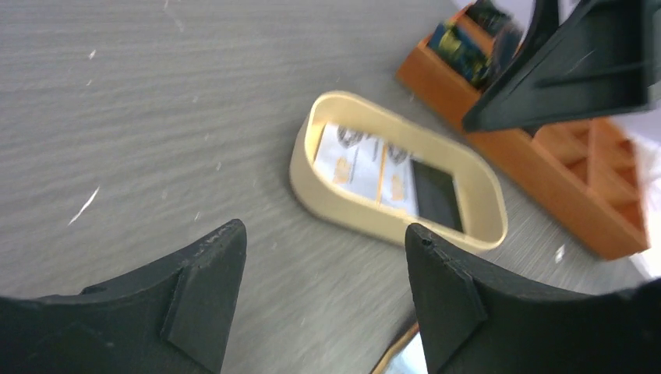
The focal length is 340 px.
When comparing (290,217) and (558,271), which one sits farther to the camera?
(558,271)

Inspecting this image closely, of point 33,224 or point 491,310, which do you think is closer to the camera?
point 491,310

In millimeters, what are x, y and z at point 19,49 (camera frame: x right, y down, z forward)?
(-207, -93, 222)

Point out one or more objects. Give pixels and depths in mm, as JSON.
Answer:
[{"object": "tray", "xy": [344, 211], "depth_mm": 240}]

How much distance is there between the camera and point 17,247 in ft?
0.556

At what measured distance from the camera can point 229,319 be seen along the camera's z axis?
0.413 ft

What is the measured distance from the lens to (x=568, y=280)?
36.0cm

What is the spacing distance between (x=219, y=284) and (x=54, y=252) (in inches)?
4.91

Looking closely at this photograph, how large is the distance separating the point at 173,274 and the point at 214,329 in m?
0.033

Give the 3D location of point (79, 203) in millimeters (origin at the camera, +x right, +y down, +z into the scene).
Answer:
(-144, 8, 191)

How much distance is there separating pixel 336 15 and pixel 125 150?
0.321 m

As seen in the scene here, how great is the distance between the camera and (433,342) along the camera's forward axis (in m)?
0.109

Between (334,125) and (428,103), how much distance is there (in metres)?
0.168

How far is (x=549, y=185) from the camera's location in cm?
38.6

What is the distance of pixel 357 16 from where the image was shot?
0.451 meters

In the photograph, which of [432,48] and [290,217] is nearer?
[290,217]

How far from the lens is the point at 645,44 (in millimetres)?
172

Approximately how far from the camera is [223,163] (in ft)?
0.810
